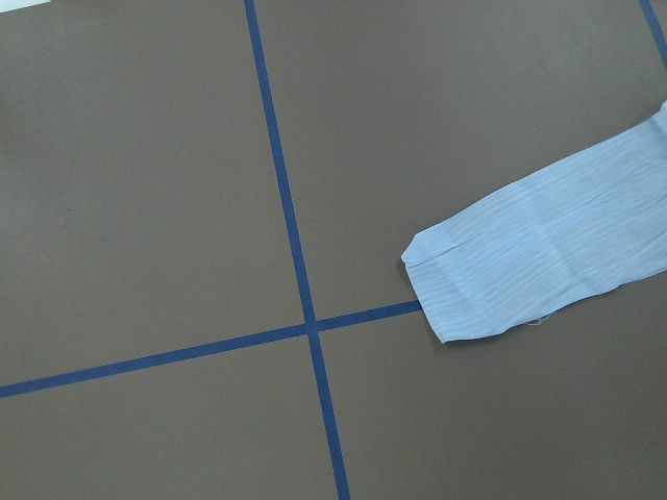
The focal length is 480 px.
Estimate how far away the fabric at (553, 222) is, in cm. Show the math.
True span ≈ 12.3 cm
Edge pixels: (529, 176), (591, 295)
Span in the image = √((591 - 529)² + (295 - 176)²) = 134 px
Distance = focal length × true span / span in the image = 480 × 12.3 / 134 = 44.1 cm
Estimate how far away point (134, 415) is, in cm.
43.3
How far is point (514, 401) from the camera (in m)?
0.42
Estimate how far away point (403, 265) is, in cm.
45.1
